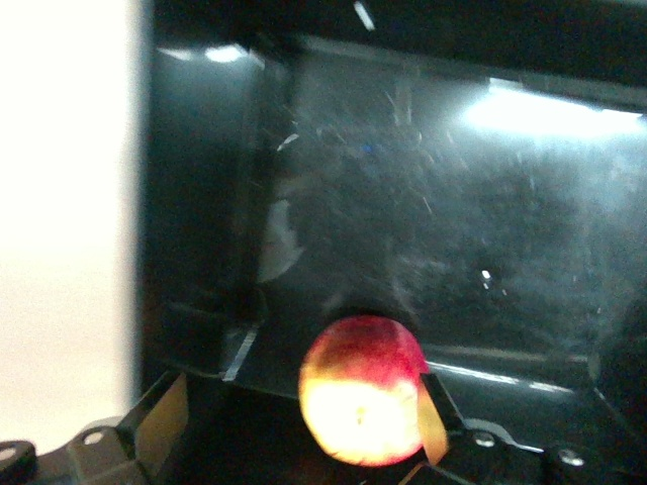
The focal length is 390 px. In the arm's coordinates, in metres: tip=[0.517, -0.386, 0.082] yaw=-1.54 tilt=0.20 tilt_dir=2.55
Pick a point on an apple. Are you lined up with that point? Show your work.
Apple: at (362, 368)
Where the gripper would land: (315, 350)
Offset right in the picture ≈ 0.024 m
Offset up in the picture ≈ 0.000 m
Picture right, in the arm's axes = (cos(yaw), sin(yaw)) = (cos(-1.54), sin(-1.54)) = (0.031, -1.000)
Picture up, in the arm's axes = (-sin(yaw), cos(yaw)) = (1.000, 0.031)
Move = offset right · picture right + offset up · picture up = 0.024 · (0.031, -1.000) + 0.000 · (1.000, 0.031) = (0.001, -0.024) m
Goal = tip + move = (0.517, -0.386) + (0.001, -0.024) = (0.518, -0.410) m
Distance to move = √(0.001² + (-0.024)²) = 0.024 m
Lined up (within 0.02 m)? 0.024 ≥ 0.02, so no
